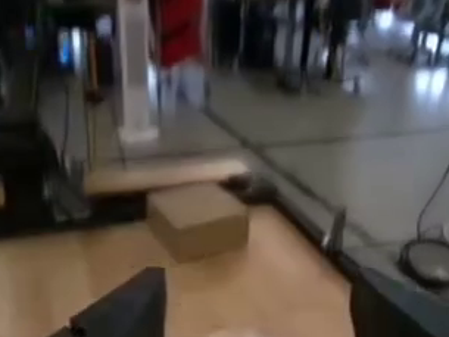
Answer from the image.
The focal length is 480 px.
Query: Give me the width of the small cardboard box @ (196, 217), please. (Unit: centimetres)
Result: 13.1
